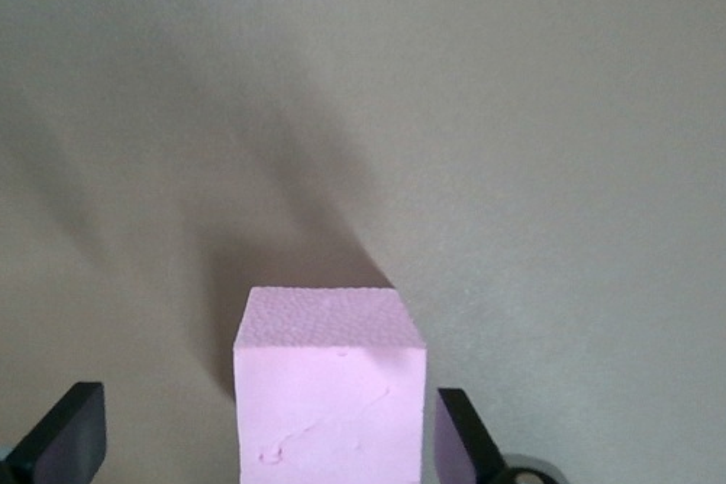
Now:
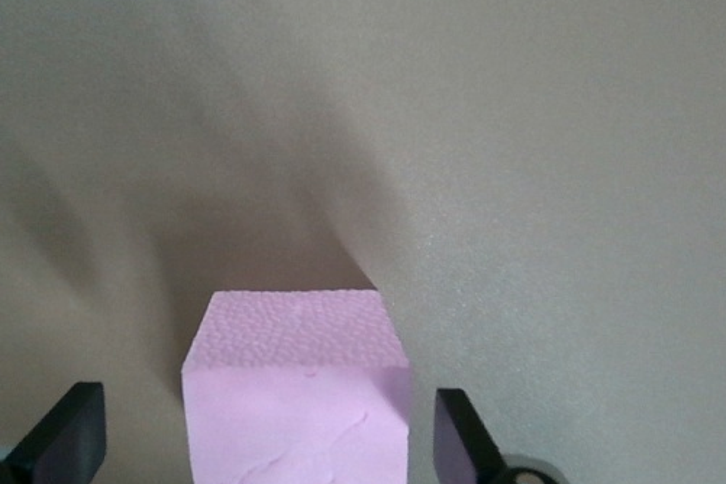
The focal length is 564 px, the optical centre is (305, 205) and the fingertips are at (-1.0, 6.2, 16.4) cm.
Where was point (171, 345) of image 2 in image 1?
[214, 334]
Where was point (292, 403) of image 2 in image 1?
[326, 379]
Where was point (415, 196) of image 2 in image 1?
[428, 206]
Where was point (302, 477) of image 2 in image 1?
[331, 443]
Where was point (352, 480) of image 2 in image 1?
[375, 446]
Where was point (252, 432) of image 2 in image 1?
[291, 403]
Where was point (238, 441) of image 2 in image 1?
[278, 410]
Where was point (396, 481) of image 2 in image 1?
[412, 448]
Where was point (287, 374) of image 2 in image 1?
[322, 353]
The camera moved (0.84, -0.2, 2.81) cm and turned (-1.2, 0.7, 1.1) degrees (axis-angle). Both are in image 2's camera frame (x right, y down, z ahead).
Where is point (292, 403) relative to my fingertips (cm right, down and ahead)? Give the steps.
Same point in image 1: (326, 379)
Lens distortion: small
Corrected for the turn = (326, 379) rotated by (1.2, -0.7, -1.1) degrees = (322, 366)
Disparity in y = 366 - 403 = -37 px
Pixels from centre = 366 - 205 = 161 px
Depth = (focal length · move down - pixels from centre · move ahead) / disparity = (564 · (-0.2) - 161 · 2.81) / (-37) = (-112.8 - 452.41) / (-37) = -565.21 / (-37) = 15.3 cm
Right of the camera = (x - centre x) · depth / focal length = (292 - 305) · 15.3 / 564 = -0.4 cm
Down from the camera = (y - centre y) · depth / focal length = (403 - 205) · 15.3 / 564 = 5.4 cm
Offset = (right, down, depth) - fingertips = (-0.4, 5.4, 15.3) - (-1.0, 6.2, 16.4) = (0.6, -0.8, -1.1) cm
Is that point where the fingertips would close? yes
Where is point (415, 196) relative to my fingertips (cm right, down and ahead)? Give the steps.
Same point in image 1: (428, 206)
Lens distortion: small
Corrected for the turn = (428, 206) rotated by (1.2, -0.7, -1.1) degrees = (421, 192)
Disparity in x = 421 - 415 = 6 px, too small to triangulate
Estimated depth ≈ 19.5 cm
Right of the camera = (x - centre x) · depth / focal length = (415 - 305) · 19.5 / 564 = 3.8 cm
Down from the camera = (y - centre y) · depth / focal length = (196 - 205) · 19.5 / 564 = -0.3 cm
Offset = (right, down, depth) - fingertips = (3.8, -0.3, 19.5) - (-1.0, 6.2, 16.4) = (4.8, -6.5, 3.1) cm
Is that point where the fingertips would close? no
